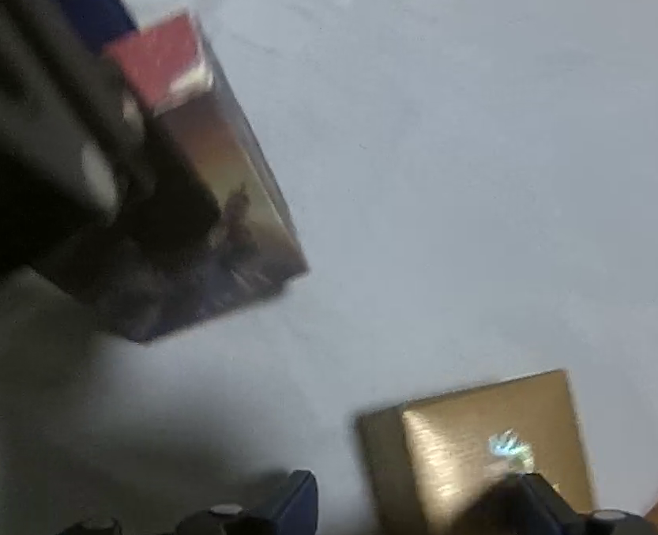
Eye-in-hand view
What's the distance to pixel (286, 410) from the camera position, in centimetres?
19.3 centimetres
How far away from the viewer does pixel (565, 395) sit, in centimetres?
17.1 centimetres
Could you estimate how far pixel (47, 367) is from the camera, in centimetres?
17.4 centimetres
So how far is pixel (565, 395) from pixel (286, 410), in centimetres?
9.1 centimetres
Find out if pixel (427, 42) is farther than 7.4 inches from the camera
yes
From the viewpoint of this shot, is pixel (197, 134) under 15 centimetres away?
yes
